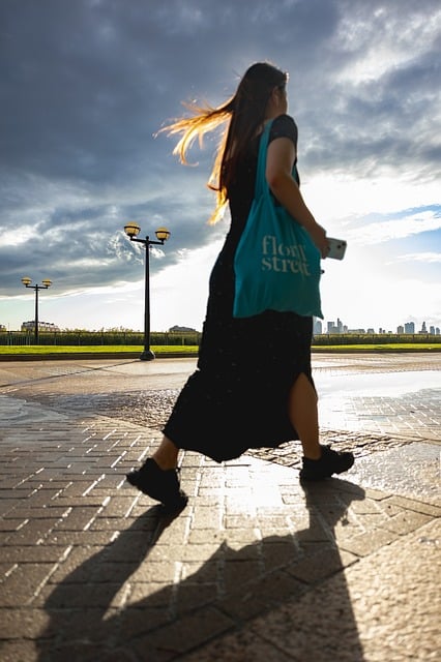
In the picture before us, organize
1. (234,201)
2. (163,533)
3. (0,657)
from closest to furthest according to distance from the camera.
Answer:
(0,657), (163,533), (234,201)

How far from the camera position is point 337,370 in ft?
37.4

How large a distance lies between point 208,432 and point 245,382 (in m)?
0.28

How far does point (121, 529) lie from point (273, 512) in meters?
0.65

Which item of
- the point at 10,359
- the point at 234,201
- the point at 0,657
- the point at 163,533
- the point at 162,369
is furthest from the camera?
the point at 10,359

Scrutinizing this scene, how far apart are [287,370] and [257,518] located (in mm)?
658

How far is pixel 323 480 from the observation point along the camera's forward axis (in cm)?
273

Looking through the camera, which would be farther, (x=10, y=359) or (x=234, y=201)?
(x=10, y=359)

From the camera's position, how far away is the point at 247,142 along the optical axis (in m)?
2.44

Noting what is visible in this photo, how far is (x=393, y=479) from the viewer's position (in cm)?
275

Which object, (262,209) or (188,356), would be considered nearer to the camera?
(262,209)

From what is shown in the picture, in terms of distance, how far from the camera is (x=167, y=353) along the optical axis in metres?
20.4

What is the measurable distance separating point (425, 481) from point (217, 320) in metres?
1.39

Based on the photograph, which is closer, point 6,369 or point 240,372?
point 240,372

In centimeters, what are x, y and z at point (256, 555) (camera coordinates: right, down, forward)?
(13, 79, 185)

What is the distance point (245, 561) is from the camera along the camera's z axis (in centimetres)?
181

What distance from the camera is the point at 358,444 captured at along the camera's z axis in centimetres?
368

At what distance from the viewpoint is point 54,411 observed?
5.64m

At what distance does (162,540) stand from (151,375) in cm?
854

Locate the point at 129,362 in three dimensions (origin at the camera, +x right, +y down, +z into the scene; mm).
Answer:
(-2753, 960, 15930)

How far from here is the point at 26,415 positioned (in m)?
5.36

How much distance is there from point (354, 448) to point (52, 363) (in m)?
13.3

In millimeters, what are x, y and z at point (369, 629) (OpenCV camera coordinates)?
(400, 805, 1412)
